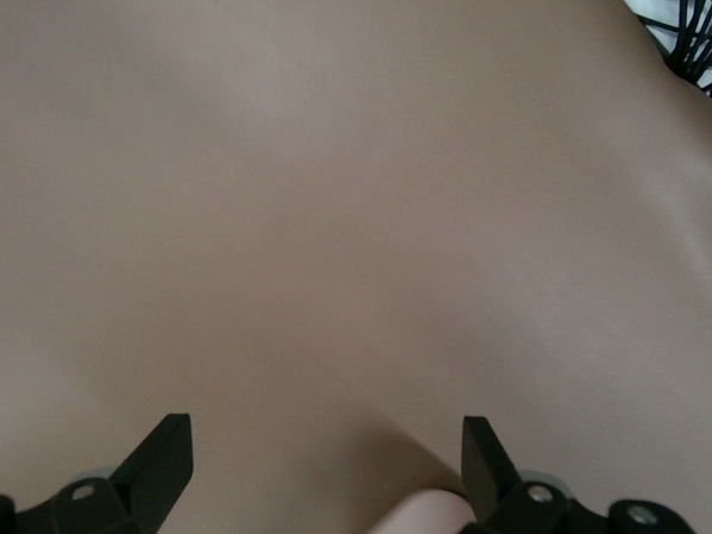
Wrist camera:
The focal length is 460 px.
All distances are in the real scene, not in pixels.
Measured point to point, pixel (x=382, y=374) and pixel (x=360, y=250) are five inches apart.
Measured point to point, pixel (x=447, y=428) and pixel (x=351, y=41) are sixteen inches apart.
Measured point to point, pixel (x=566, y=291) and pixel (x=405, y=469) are ten inches apart.
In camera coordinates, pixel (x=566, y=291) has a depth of nineteen inches.
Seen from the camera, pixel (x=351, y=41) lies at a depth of seventeen inches.
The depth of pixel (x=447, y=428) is twenty inches.
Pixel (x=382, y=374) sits twenty inches from the camera.
